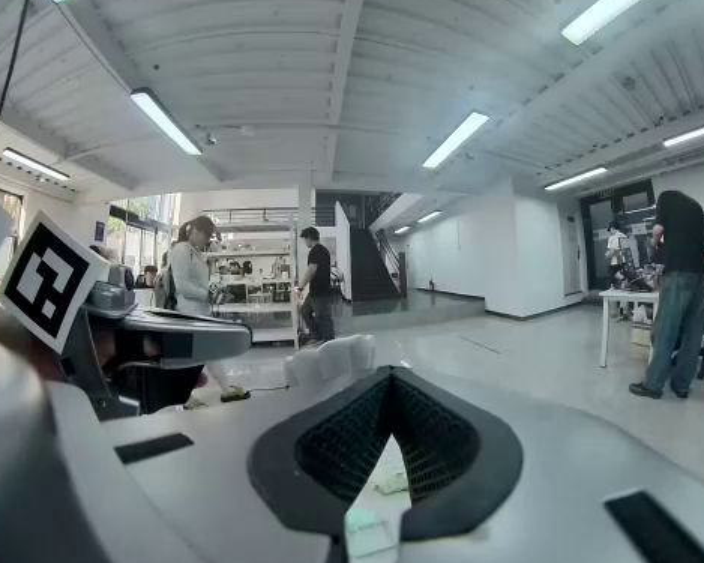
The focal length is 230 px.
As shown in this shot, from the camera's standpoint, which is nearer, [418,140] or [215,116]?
[215,116]

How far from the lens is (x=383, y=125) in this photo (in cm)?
233.6

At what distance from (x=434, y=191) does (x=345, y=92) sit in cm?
278.3

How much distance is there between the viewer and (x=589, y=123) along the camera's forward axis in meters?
1.47

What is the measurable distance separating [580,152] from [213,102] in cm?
504.6

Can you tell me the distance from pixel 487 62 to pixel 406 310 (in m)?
3.97

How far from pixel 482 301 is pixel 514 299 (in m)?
0.82

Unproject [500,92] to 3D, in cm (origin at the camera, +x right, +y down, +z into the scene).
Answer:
(141.6, -189.5, 149.5)

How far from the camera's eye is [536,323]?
307.1 centimetres

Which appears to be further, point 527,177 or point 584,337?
point 527,177

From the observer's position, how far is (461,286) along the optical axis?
193.76 inches

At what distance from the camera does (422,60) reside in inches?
52.20

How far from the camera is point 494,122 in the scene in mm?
1994

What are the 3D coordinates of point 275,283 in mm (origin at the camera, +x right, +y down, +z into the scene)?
(-1209, 32, 3582)

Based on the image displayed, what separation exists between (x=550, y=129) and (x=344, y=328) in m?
4.47

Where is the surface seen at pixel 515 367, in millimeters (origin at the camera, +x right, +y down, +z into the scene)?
(1688, 960, 1962)

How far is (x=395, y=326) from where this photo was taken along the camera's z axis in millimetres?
4182

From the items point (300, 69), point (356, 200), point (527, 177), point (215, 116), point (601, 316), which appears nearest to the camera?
point (300, 69)

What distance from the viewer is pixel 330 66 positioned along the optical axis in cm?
147.6

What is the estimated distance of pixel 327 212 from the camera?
4.92 meters

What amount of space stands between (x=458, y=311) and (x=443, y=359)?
2030mm

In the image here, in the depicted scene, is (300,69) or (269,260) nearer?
(300,69)

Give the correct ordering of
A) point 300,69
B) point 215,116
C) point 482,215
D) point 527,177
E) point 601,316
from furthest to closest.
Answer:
point 482,215, point 527,177, point 601,316, point 215,116, point 300,69
